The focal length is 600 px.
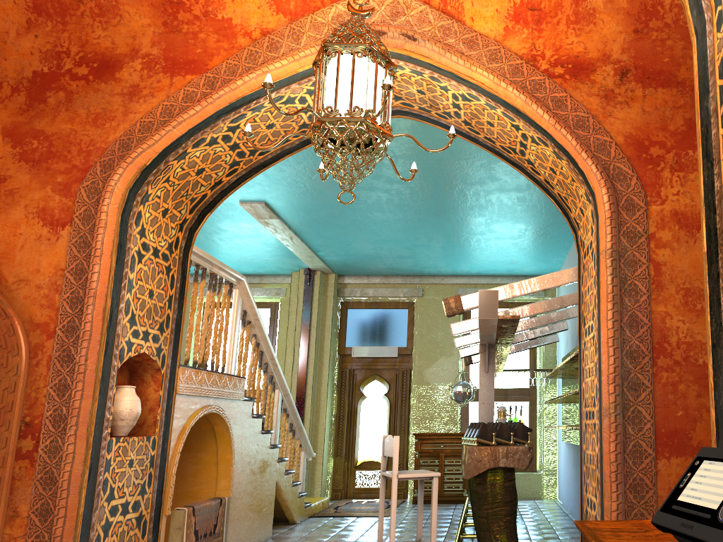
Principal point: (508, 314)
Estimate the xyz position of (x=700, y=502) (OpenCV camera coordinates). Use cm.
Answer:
(56, 54, 172)

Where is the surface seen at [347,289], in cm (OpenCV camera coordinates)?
(-323, -50, 1221)

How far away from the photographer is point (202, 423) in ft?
20.9

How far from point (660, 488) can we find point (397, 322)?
8.88 metres

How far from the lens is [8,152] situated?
4.47 m

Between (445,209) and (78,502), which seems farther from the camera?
(445,209)

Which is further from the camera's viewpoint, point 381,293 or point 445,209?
point 381,293

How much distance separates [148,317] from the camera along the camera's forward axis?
4.86 metres

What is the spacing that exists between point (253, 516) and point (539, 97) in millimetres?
5767

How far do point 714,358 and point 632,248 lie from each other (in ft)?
7.74

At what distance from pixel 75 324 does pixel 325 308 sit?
7.63m

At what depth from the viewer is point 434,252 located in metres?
10.7

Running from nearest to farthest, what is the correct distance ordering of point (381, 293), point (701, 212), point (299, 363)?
point (701, 212), point (299, 363), point (381, 293)

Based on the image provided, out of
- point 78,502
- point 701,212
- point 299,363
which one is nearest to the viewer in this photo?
point 701,212

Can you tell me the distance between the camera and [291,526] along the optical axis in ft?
28.3

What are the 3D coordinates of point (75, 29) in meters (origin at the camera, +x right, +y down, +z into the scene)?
(-3.34, -2.19, 4.61)

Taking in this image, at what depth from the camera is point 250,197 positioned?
806 centimetres

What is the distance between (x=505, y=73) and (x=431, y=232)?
5.04 metres

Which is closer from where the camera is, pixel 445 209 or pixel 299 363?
pixel 445 209

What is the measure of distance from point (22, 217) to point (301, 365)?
718cm

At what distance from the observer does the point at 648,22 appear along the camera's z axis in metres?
4.74

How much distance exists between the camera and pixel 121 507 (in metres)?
4.54

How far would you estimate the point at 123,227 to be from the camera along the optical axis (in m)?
4.51
